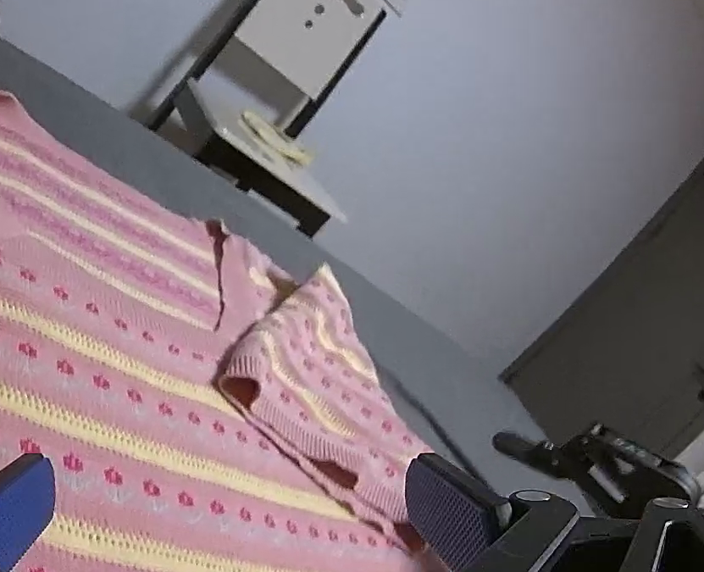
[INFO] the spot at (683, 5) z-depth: 2.31 m.
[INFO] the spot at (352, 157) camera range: 1.99 m.
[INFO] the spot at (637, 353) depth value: 2.75 m.
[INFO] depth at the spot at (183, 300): 0.36 m.
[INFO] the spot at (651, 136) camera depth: 2.62 m.
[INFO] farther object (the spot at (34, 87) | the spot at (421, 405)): The spot at (421, 405).
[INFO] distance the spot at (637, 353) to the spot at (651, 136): 0.98 m.
